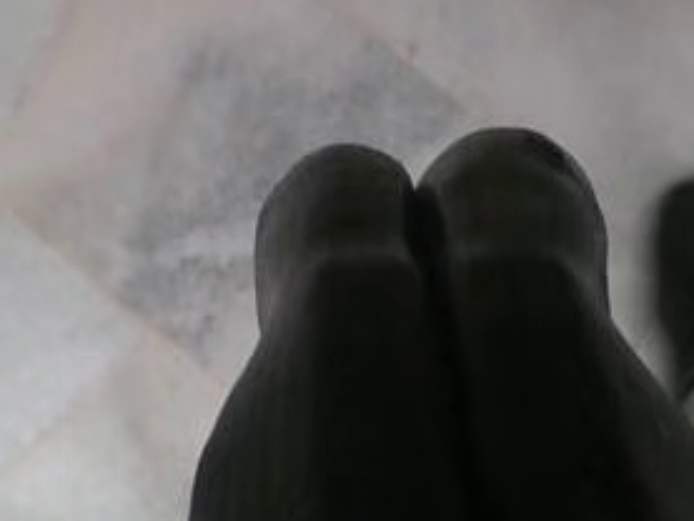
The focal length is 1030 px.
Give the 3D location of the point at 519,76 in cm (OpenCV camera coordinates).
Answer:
(10.1, -10.8, 59.4)

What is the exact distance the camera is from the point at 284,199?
96 mm

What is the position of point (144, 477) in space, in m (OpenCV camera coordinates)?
(-0.127, 0.135, 0.659)

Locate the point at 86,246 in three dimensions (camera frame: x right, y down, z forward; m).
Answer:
(-0.163, -0.009, 0.641)

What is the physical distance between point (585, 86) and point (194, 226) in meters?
0.250

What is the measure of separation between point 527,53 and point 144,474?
35.2 centimetres

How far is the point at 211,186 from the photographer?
24.63 inches

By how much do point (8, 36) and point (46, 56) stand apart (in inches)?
1.07

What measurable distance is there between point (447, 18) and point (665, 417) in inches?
21.57

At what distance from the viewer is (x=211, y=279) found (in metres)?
0.635

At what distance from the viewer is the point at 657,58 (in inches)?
23.02

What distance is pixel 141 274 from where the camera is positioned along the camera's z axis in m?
0.639

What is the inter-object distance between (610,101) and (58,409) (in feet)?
1.279

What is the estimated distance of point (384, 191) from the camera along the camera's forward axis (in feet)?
0.286

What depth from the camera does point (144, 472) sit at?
0.658 m

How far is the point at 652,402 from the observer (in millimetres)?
68

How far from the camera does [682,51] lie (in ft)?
1.911
